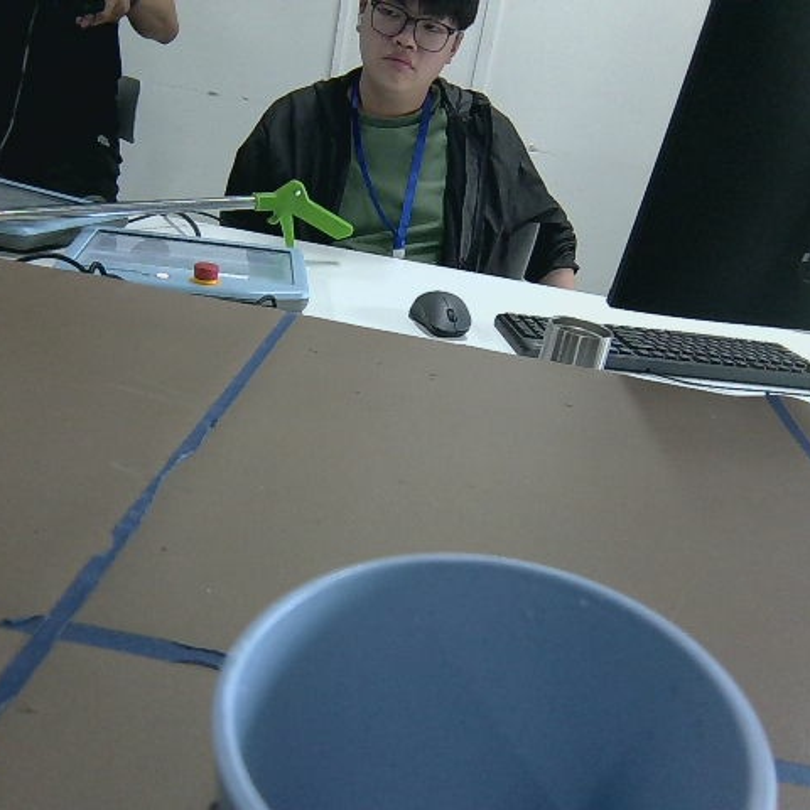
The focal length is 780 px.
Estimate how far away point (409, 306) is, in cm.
108.5
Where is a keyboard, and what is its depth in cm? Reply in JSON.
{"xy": [674, 350], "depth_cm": 102.4}
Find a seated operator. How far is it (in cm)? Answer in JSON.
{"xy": [404, 135], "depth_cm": 137.5}
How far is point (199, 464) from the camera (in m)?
0.41
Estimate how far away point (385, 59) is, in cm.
130.8
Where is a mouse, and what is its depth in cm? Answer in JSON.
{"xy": [441, 313], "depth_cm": 99.7}
